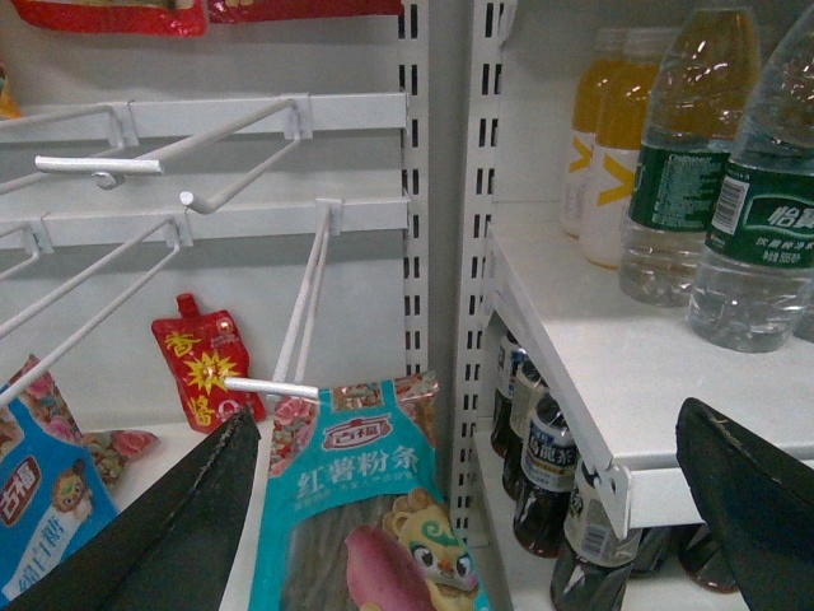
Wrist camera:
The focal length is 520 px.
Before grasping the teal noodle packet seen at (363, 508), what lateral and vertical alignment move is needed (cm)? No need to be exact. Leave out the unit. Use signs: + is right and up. -6, -31
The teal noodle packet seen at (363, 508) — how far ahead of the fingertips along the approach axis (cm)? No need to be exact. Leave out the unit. 23
